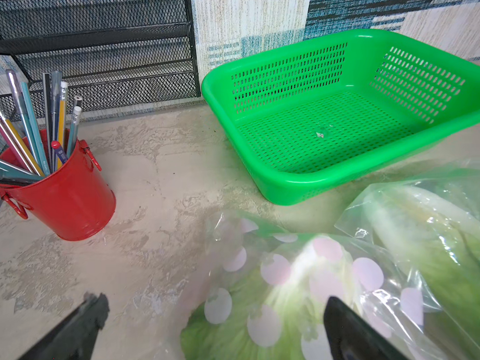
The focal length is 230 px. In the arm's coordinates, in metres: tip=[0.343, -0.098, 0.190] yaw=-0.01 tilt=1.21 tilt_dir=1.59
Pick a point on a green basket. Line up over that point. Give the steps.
Green basket: at (326, 107)
Going straight down, the gripper lands at: (222, 344)
Offset right in the picture ≈ 0.208 m
Offset up in the picture ≈ 0.362 m
Picture right, in the arm's axes = (cos(yaw), sin(yaw)) = (cos(-0.01), sin(-0.01)) = (1.000, -0.010)
Picture up, in the arm's axes = (-sin(yaw), cos(yaw)) = (0.010, 1.000)
Move = offset right * picture right + offset up * picture up = 0.208 * (1.000, -0.010) + 0.362 * (0.010, 1.000) = (0.212, 0.360) m
Target = tip + move = (0.343, -0.098) + (0.212, 0.360) = (0.555, 0.262) m
Distance to move = sqrt(0.212^2 + 0.360^2) = 0.418 m
Already lined up (within 0.02 m)? 0.418 >= 0.02, so no
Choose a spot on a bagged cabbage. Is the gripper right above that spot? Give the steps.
Bagged cabbage: at (247, 336)
Going straight down, the gripper lands at: (222, 344)
Offset right in the picture ≈ 0.018 m
Offset up in the picture ≈ 0.004 m
Picture right, in the arm's axes = (cos(yaw), sin(yaw)) = (cos(-0.01), sin(-0.01)) = (1.000, -0.010)
Picture up, in the arm's axes = (-sin(yaw), cos(yaw)) = (0.010, 1.000)
Move = offset right * picture right + offset up * picture up = 0.018 * (1.000, -0.010) + 0.004 * (0.010, 1.000) = (0.018, 0.004) m
Target = tip + move = (0.343, -0.098) + (0.018, 0.004) = (0.361, -0.094) m
Distance to move = sqrt(0.018^2 + 0.004^2) = 0.018 m
Lined up (within 0.02 m)? 0.018 < 0.02, so yes
